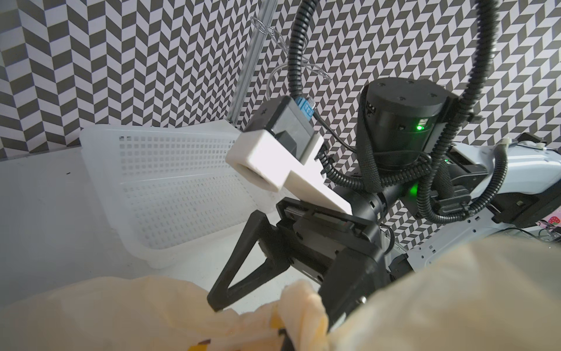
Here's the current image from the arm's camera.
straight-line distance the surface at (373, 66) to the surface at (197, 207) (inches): 25.0
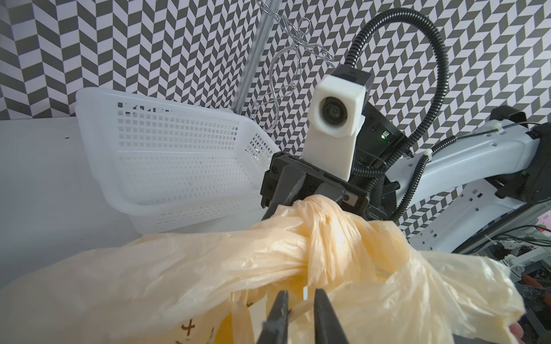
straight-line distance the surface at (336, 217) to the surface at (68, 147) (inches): 19.0
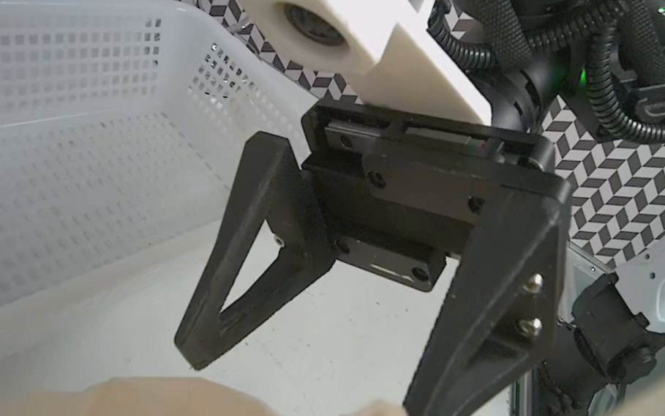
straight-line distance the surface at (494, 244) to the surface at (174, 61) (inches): 19.5
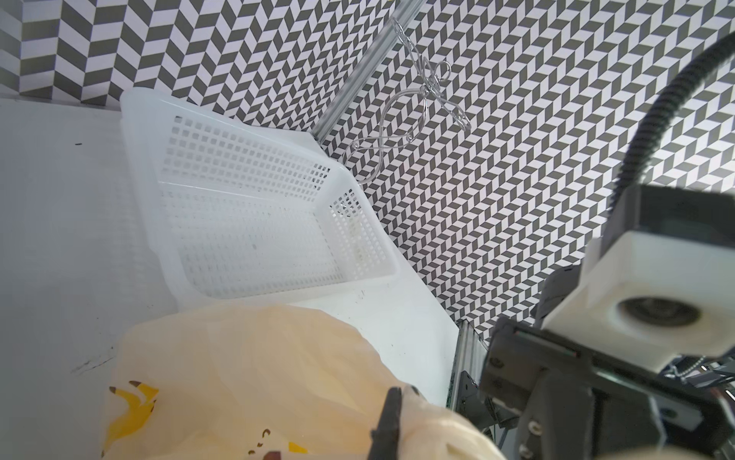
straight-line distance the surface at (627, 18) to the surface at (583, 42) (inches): 2.9
